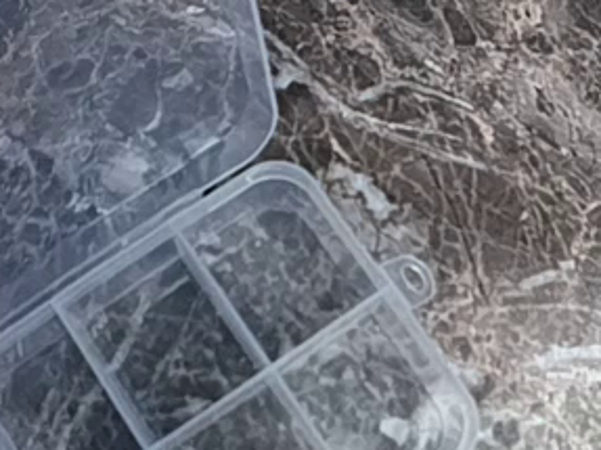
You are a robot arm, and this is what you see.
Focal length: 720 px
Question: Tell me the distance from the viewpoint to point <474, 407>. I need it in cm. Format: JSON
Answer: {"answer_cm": 12.4}

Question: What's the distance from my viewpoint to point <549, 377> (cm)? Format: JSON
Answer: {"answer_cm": 13.9}

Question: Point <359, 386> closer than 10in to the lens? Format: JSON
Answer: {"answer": true}

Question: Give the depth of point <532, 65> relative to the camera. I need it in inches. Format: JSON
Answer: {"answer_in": 6.4}

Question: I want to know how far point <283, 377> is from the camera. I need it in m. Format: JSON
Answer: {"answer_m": 0.136}

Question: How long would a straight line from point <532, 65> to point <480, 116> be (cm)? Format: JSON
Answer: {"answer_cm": 2.1}

